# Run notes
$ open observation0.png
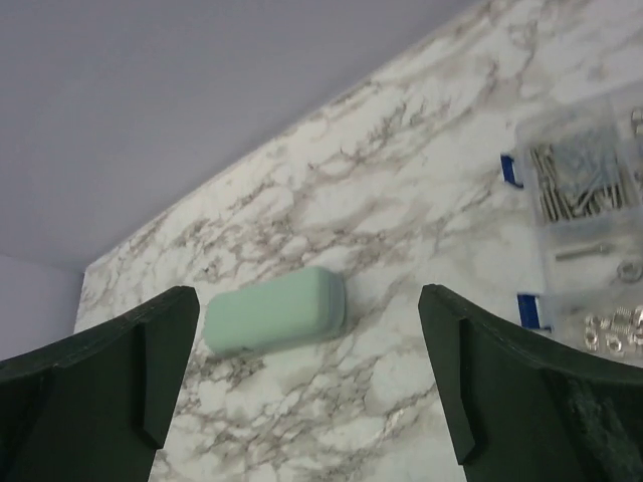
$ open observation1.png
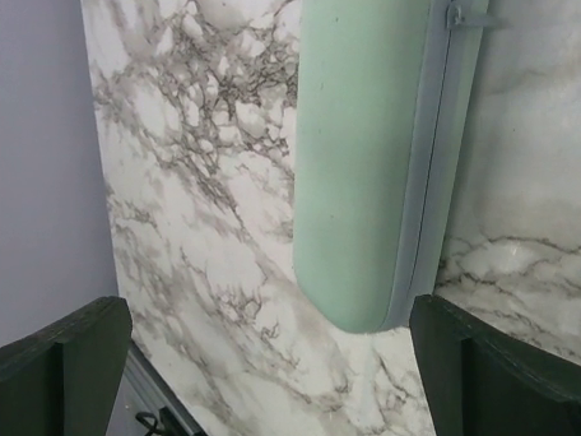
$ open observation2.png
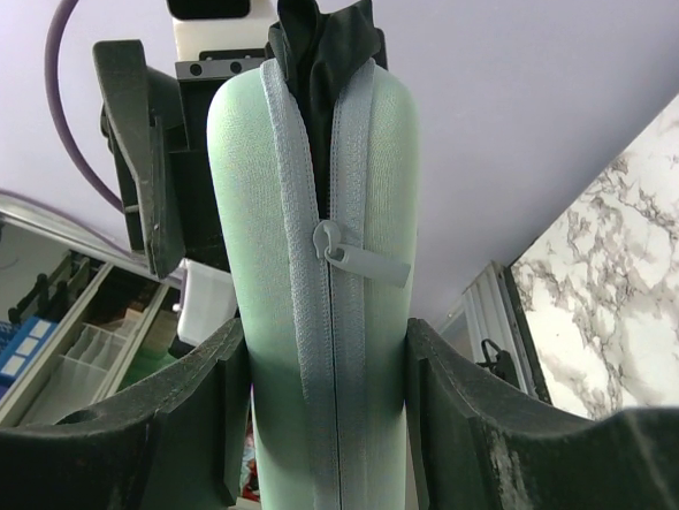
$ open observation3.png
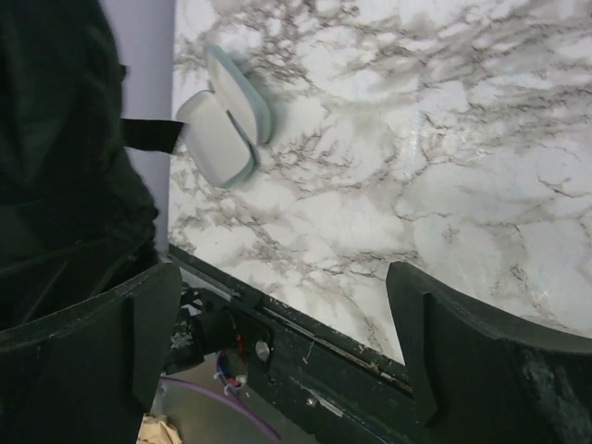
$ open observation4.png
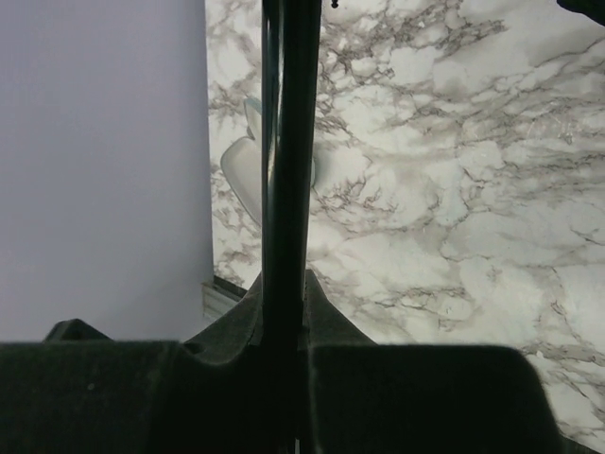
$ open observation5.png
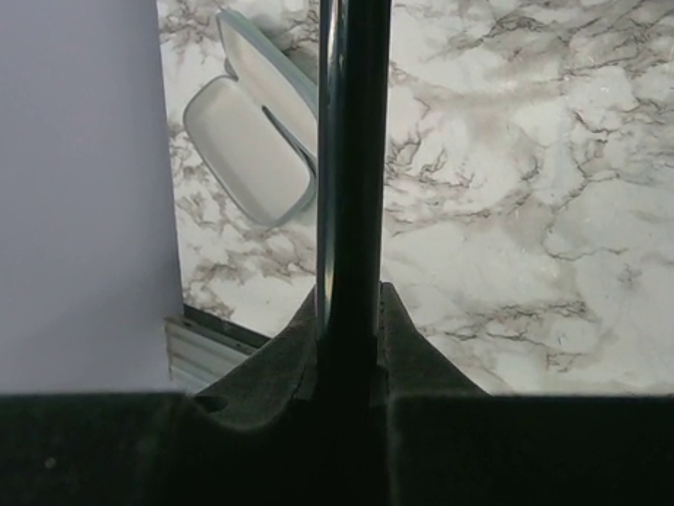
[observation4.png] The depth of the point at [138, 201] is 70.9 centimetres.
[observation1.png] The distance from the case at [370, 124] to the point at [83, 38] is 59.4 centimetres.
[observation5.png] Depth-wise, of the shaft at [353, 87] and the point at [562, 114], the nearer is the shaft at [353, 87].
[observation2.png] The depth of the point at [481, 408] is 7.2 centimetres.
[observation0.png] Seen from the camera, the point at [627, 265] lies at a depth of 27.2 centimetres.
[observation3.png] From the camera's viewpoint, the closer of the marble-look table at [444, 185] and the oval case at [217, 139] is the marble-look table.
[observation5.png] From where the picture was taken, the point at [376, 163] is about 9.2 centimetres away.
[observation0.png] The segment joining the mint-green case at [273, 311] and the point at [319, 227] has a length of 12.6 centimetres.
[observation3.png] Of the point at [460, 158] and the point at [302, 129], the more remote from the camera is the point at [302, 129].
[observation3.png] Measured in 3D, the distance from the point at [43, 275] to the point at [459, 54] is 34.0 centimetres.
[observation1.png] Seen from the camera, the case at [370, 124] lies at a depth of 18.7 centimetres.
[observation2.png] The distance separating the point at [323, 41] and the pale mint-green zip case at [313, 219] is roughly 4.0 centimetres.
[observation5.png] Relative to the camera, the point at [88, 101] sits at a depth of 69.5 centimetres.
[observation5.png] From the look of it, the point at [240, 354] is 70.5 centimetres from the camera.
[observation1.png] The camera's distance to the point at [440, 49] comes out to 17.3 centimetres.
